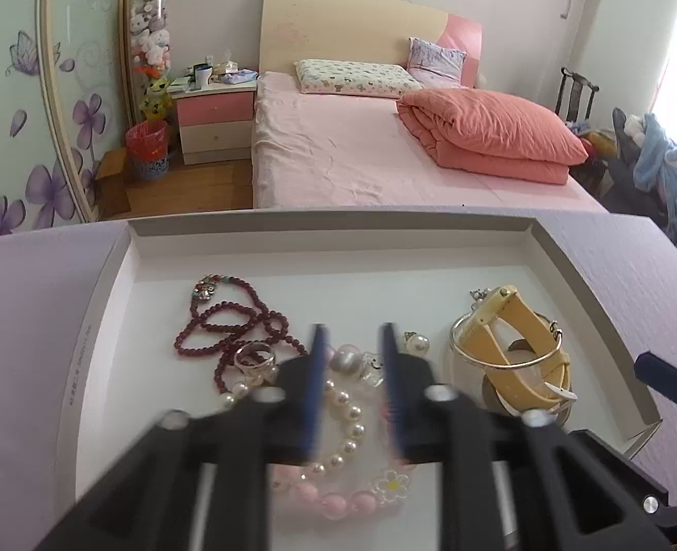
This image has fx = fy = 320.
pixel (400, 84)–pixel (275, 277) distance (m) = 1.62
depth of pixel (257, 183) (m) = 0.92
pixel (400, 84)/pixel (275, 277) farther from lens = pixel (400, 84)
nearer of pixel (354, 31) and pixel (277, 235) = pixel (277, 235)
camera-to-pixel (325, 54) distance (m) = 1.58
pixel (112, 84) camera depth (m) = 1.22
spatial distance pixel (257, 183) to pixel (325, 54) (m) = 1.24
